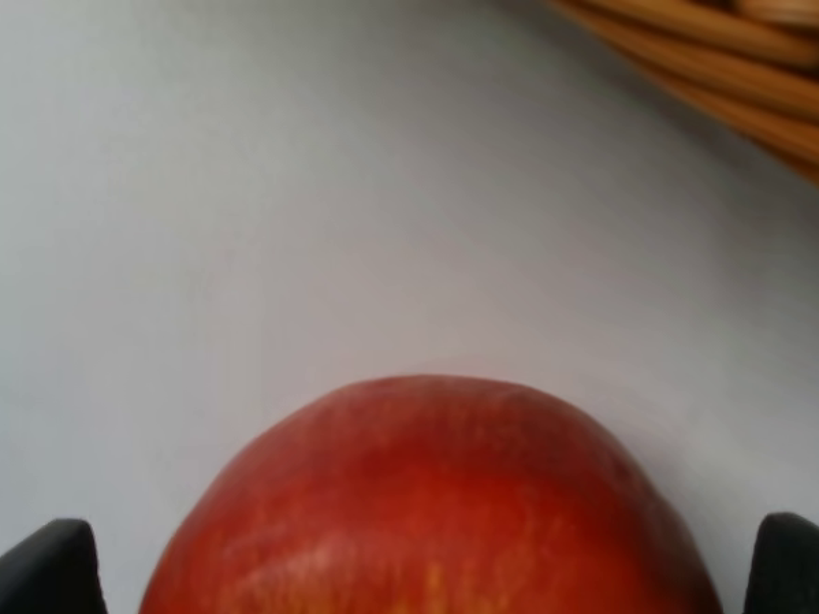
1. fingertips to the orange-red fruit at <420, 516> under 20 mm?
nope
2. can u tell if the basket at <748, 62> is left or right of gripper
right
